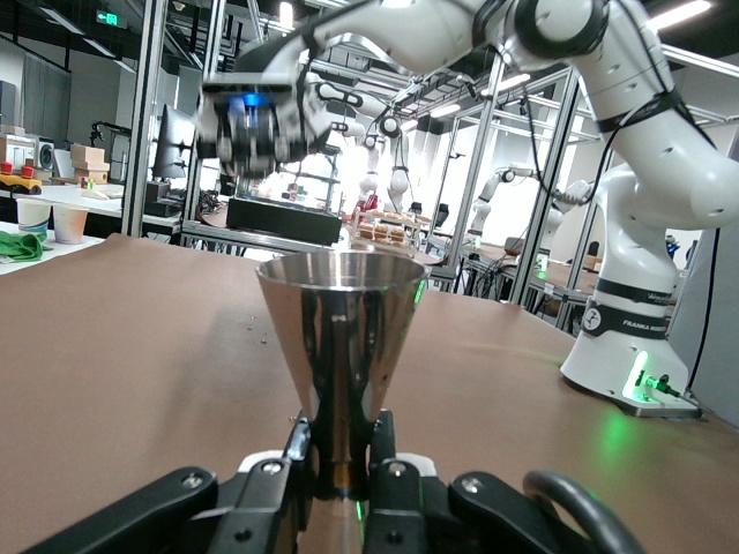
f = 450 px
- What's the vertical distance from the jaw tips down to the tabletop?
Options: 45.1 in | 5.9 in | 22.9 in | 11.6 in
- 5.9 in
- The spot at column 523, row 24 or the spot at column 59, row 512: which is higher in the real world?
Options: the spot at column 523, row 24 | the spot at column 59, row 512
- the spot at column 523, row 24
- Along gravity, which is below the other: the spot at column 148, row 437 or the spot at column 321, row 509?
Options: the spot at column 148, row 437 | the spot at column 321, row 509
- the spot at column 148, row 437
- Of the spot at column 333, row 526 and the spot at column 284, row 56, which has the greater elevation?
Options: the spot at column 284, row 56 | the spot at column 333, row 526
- the spot at column 284, row 56
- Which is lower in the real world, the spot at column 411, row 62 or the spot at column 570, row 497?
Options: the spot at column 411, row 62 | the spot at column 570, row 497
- the spot at column 570, row 497
